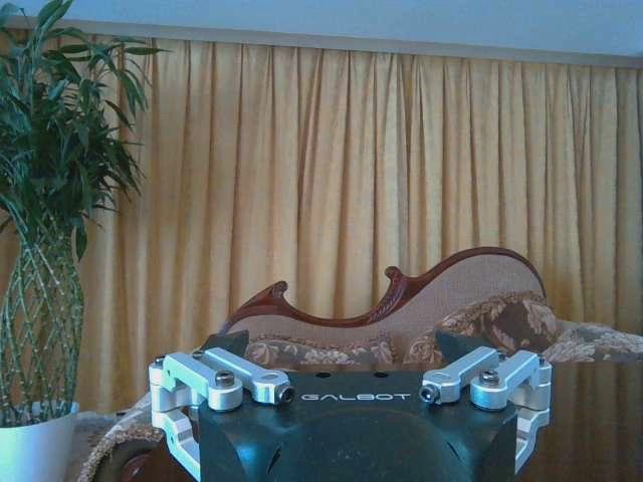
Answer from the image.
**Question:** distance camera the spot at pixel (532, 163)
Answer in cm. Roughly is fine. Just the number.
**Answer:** 266

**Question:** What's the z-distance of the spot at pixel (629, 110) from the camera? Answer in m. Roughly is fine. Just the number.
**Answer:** 2.73

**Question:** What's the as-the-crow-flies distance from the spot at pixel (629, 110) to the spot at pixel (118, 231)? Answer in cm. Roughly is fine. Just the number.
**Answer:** 348

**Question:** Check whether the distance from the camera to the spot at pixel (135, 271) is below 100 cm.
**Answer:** No.

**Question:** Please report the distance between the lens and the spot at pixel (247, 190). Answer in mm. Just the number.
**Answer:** 2481

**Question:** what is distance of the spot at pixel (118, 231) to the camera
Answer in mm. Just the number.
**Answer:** 2371

